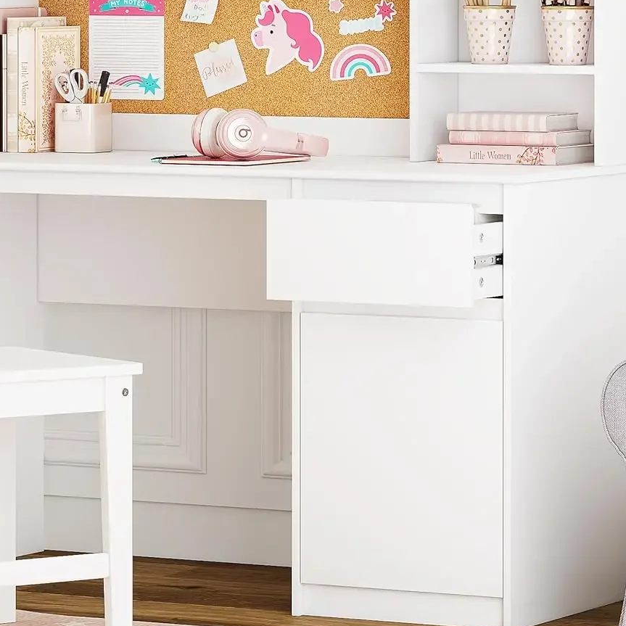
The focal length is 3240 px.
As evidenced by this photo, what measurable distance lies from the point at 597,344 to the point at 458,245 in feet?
2.11

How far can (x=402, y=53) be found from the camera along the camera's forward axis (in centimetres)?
630

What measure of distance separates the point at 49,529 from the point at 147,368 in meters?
0.43

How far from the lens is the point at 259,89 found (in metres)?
6.46

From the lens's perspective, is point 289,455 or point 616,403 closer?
point 616,403

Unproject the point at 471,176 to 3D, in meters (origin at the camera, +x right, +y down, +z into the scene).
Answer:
(0.27, -0.23, 5.46)

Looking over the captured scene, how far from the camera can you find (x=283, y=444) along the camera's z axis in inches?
258

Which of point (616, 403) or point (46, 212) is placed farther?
point (46, 212)

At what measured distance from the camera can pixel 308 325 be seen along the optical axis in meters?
5.73

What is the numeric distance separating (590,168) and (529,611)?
814mm

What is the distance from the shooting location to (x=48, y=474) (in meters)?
6.85

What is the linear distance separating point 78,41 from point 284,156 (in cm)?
75

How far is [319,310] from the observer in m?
5.71

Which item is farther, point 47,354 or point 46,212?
point 46,212

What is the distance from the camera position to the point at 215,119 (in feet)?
19.3

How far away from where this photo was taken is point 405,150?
631cm

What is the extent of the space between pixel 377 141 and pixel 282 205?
0.86 m

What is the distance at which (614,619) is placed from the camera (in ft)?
19.0

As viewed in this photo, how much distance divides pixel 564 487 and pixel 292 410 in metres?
0.50

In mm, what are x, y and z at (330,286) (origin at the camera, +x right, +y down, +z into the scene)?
(29, -44, 5450)

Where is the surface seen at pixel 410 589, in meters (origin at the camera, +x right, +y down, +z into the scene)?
(0.17, 0.48, 5.70)
